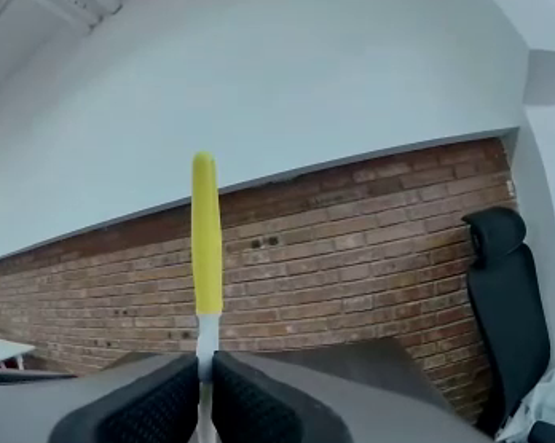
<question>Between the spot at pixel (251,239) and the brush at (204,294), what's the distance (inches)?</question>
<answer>33.5 inches</answer>
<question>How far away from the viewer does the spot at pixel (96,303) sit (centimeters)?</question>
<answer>99.7 centimeters</answer>
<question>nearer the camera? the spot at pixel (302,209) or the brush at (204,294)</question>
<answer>the brush at (204,294)</answer>
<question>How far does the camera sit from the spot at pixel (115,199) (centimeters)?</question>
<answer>88.4 centimeters</answer>
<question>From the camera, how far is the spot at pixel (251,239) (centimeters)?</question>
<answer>95.9 centimeters</answer>
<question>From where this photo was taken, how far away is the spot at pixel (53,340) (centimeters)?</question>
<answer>100.5 centimeters</answer>
